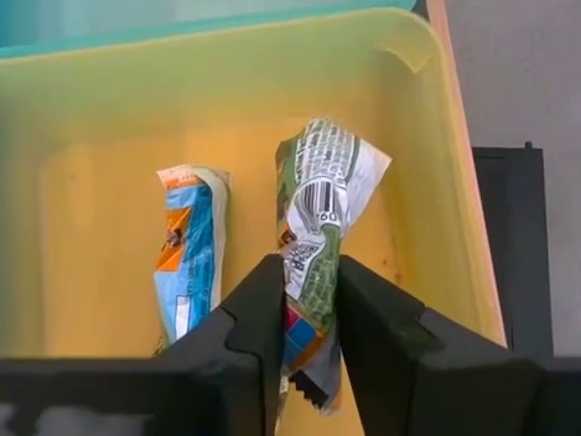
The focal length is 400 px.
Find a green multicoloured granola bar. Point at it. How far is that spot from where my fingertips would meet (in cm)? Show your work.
Where the fingertips would meet: at (305, 279), depth ≈ 10.9 cm
Green multicoloured granola bar: at (316, 201), depth ≈ 9.6 cm
Forward = object depth - fingertip depth = 9.6 - 10.9 = -1.3 cm
Right of the fingertips ≈ 0.1 cm
Down from the fingertips ≈ -2.1 cm
Total distance = √(forward² + right² + down²) = √((-1.3)² + 0.1² + (-2.1)²) = 2.5 cm
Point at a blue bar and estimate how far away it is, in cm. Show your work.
Location: (187, 253)
Edge pixels: (161, 255), (224, 257)
Size in pixels = √((224 - 161)² + (257 - 255)²) = 63 px
Physical size ≈ 2.6 cm
Depth = focal length × physical size / size in pixels = 400 × 2.6 / 63 = 16.5 cm
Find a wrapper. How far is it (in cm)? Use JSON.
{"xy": [307, 281], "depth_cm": 8.9}
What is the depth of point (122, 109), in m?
0.18
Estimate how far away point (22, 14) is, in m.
0.20
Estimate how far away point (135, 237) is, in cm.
19.1
